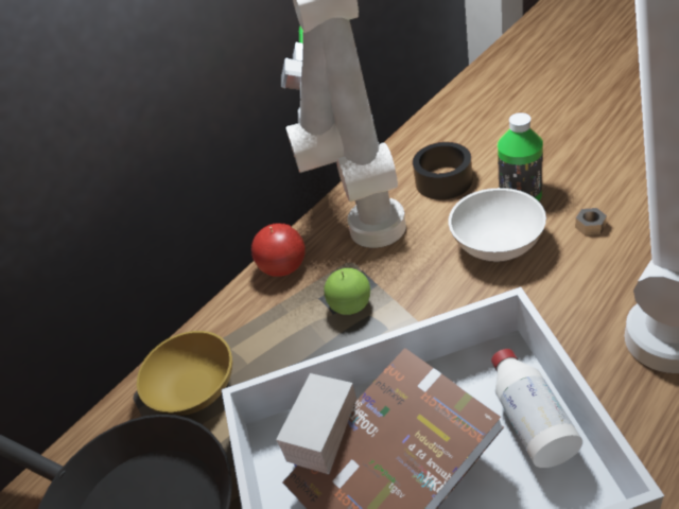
**Question:** farther from camera: the block located at column 317, row 423 than the bowl located at column 185, row 373? (Y/N)
**Answer:** N

**Question:** How far is pixel column 459, row 451 away from pixel column 546, row 178? Give it in centimeters.
**Answer:** 56.5

**Question:** So how far is pixel column 474, row 493 from the nut located at column 590, row 222? Give it in centimeters.
**Answer:** 45.7

**Question:** Depth of pixel column 42, row 290 minus depth of pixel column 549, row 395? Give it in centimeters.
**Answer:** 35.2

**Question:** Can you tell if pixel column 546, row 178 is more than 50 centimeters away from the camera? (Y/N)
**Answer:** Y

**Question:** Along the viewing direction, how far away is the nut located at column 590, row 222? Give it in centimeters.
**Answer:** 100.3

**Question:** How do pixel column 459, row 451 and pixel column 390, row 336 compare, which is closer to the camera?
**Answer:** pixel column 459, row 451

